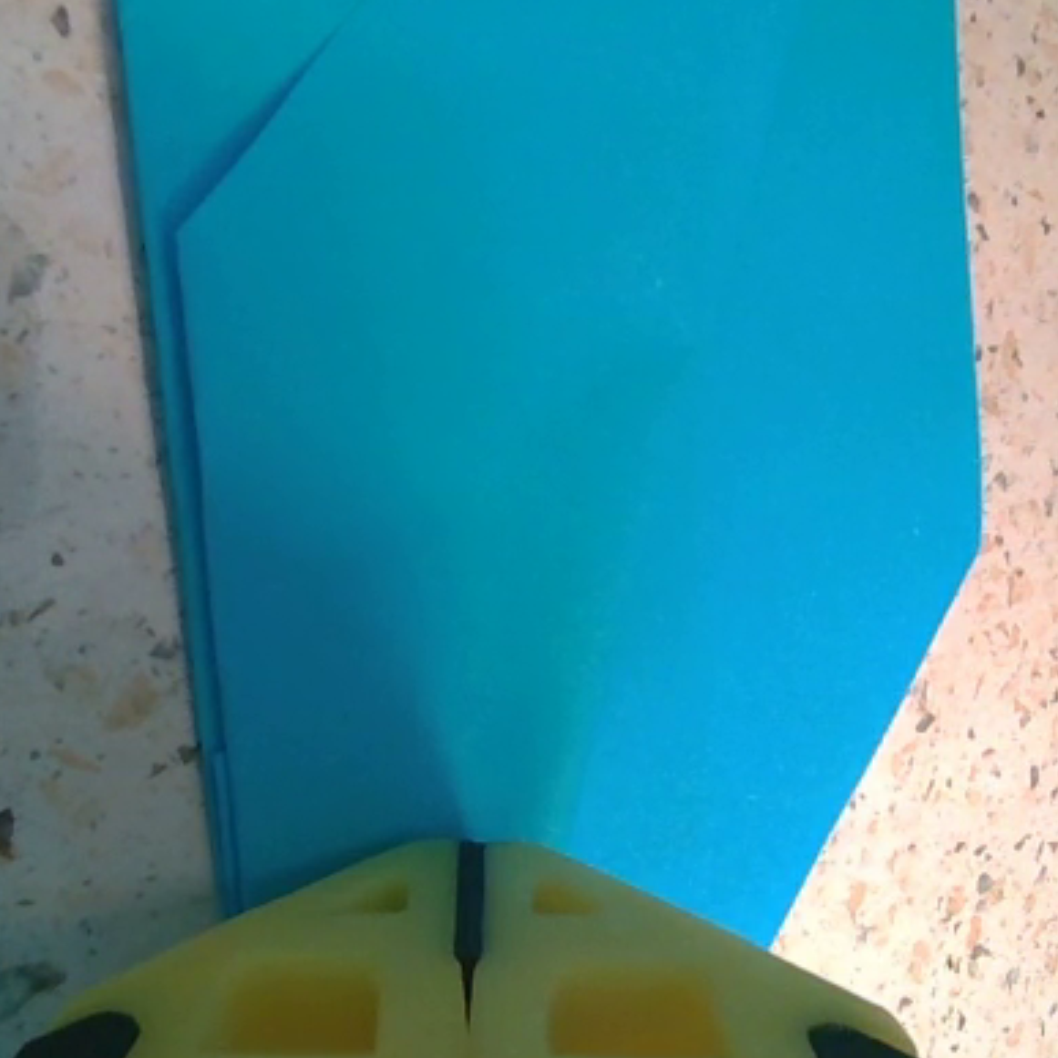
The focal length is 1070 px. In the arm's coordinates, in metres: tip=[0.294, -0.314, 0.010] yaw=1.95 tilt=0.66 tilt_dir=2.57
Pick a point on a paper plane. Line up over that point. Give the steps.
Paper plane: at (594, 351)
Where the gripper would land: (453, 890)
Error right in the image ≈ 0.019 m
Error up in the image ≈ 0.048 m
Image right, in the arm's axes = (cos(yaw), sin(yaw)) = (cos(1.95), sin(1.95)) = (-0.370, 0.929)
Image up, in the arm's axes = (-sin(yaw), cos(yaw)) = (-0.929, -0.370)
Move = error right × image right + error up × image up = 0.019 × (-0.370, 0.929) + 0.048 × (-0.929, -0.370) = (-0.052, 0.000) m
Goal = tip + move = (0.294, -0.314) + (-0.052, 0.000) = (0.242, -0.314) m
Length of the move = √((-0.052)² + 0.000²) = 0.052 m
Lined up before the move (within 0.02 m)? 0.052 ≥ 0.02, so no
